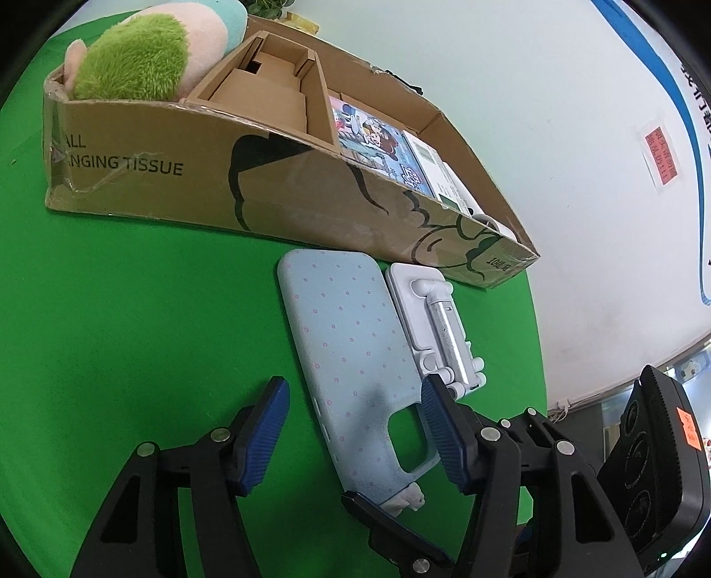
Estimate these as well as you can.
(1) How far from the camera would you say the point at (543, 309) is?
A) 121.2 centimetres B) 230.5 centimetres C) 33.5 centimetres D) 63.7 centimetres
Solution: A)
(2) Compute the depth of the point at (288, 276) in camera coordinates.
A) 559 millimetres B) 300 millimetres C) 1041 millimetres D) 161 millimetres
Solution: D)
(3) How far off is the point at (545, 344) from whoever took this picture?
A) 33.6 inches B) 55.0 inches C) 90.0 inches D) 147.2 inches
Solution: B)
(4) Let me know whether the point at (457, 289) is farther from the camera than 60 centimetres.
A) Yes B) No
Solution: B)
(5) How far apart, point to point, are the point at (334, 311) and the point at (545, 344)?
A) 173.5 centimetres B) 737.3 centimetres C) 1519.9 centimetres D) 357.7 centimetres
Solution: A)
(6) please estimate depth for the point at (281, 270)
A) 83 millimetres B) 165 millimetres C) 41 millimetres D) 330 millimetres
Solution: B)
